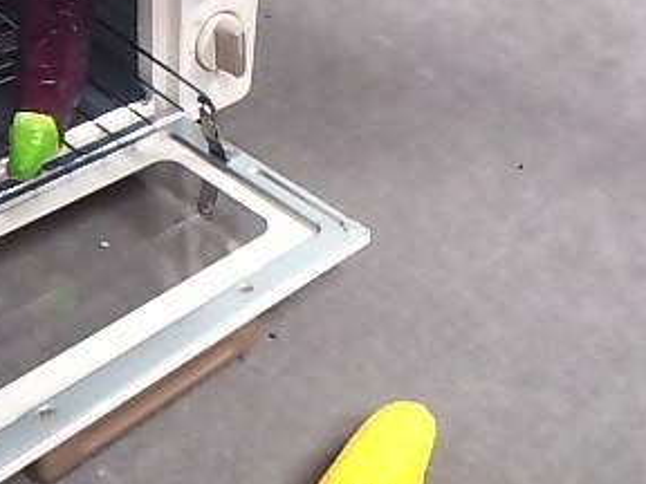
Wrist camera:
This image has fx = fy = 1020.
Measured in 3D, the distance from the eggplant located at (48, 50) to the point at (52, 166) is 6.2 centimeters.
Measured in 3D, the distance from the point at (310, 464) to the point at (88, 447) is 10.6 centimeters.
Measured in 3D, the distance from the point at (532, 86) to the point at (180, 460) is 44.4 centimeters.
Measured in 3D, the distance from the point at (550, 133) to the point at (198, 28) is 27.8 centimeters.
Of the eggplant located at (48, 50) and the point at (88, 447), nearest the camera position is the point at (88, 447).
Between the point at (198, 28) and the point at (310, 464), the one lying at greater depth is the point at (198, 28).
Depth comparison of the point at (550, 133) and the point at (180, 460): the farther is the point at (550, 133).
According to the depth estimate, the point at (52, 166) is 57.4 centimeters from the camera.
